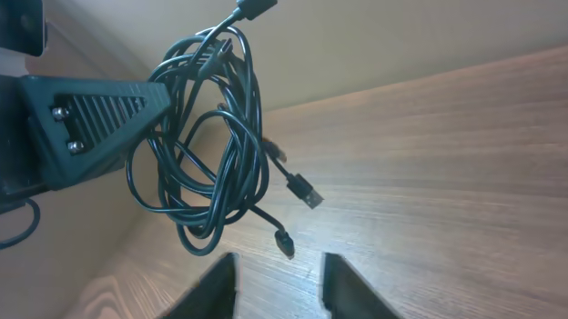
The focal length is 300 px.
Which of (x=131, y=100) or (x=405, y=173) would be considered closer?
(x=131, y=100)

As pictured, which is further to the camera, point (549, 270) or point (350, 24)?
point (350, 24)

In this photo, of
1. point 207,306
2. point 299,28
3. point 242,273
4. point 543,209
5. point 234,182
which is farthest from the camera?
point 299,28

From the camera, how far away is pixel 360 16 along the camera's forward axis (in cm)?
48.7

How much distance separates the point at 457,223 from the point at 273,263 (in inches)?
9.99

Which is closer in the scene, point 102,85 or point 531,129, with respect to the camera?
point 102,85

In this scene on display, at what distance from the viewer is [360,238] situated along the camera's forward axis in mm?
376

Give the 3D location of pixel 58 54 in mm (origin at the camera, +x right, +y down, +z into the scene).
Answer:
(-611, -284, 791)

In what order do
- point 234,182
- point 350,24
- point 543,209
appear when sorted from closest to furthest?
point 234,182, point 543,209, point 350,24

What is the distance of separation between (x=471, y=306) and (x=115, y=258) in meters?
0.87

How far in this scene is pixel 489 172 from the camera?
0.33m

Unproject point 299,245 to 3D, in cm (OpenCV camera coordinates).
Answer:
(2.3, 12.7, 43.4)

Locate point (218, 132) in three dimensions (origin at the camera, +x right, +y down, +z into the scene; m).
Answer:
(-0.212, -0.089, 0.962)

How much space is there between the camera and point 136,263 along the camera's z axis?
0.72 meters

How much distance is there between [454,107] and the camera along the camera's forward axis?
0.42 meters

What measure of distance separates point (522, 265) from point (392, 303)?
0.12 m

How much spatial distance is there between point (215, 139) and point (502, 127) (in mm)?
757

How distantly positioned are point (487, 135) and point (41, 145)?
1.412 ft

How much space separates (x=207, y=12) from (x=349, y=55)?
0.32 meters

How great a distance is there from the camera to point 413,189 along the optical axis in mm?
374

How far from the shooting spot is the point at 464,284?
0.27m

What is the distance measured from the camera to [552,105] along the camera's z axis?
333 mm

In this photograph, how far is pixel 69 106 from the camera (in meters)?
0.16
